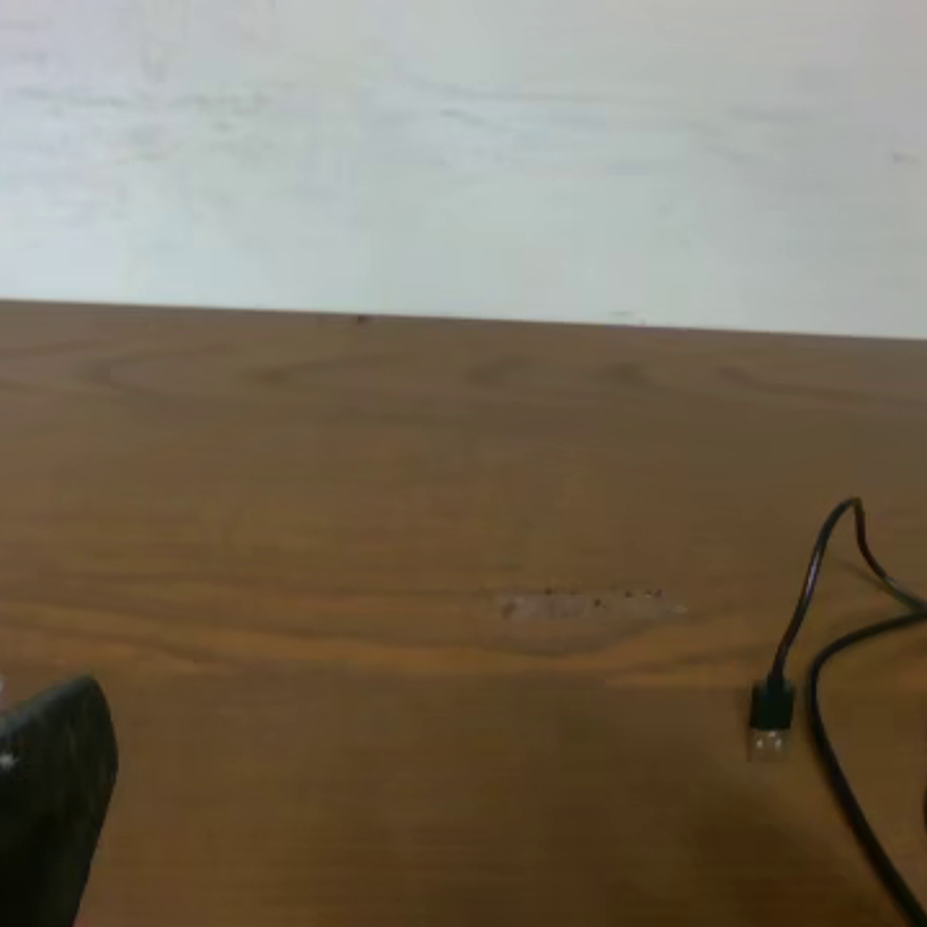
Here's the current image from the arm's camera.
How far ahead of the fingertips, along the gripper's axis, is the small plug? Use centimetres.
About 18.3 cm

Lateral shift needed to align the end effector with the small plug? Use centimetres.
Right by 9.7 cm

